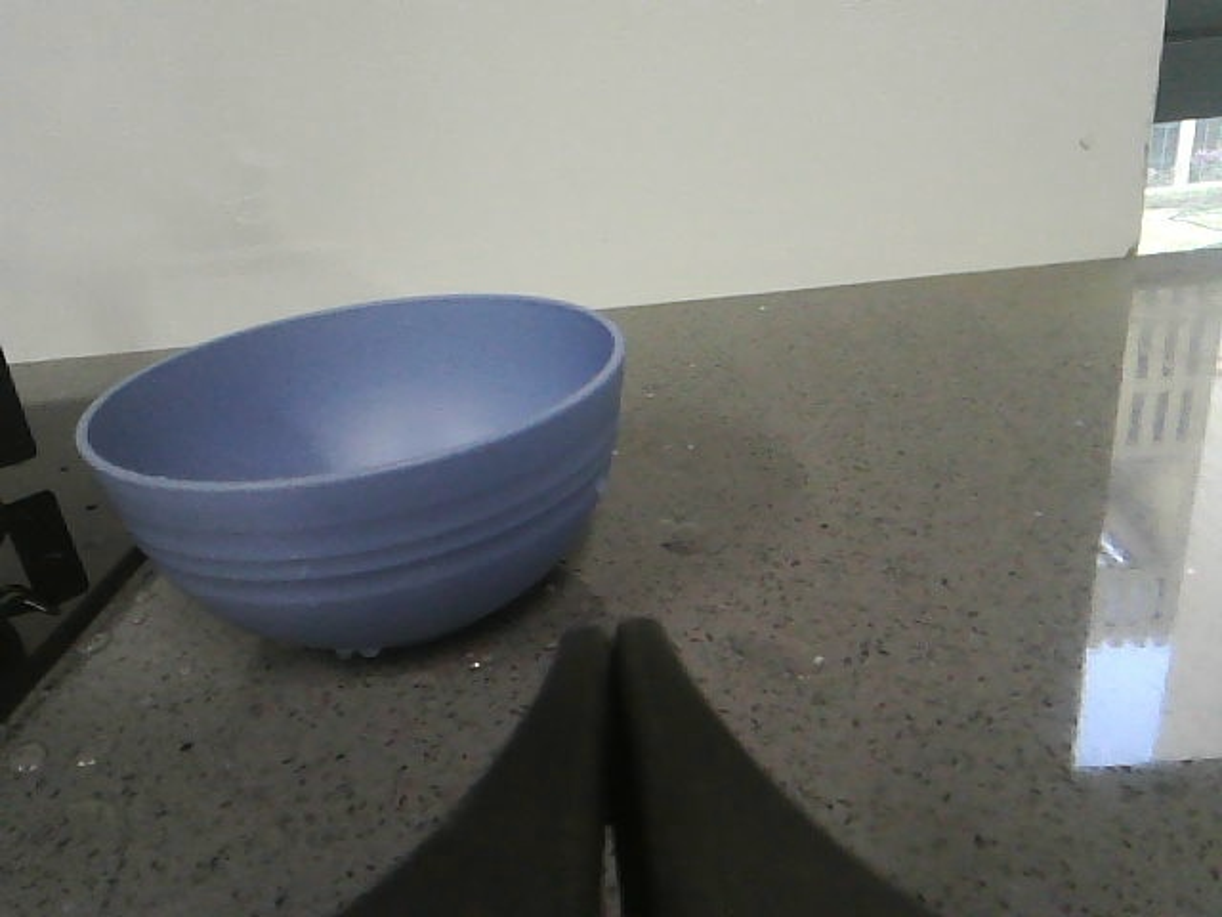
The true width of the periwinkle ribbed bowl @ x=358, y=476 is 0.120 metres.
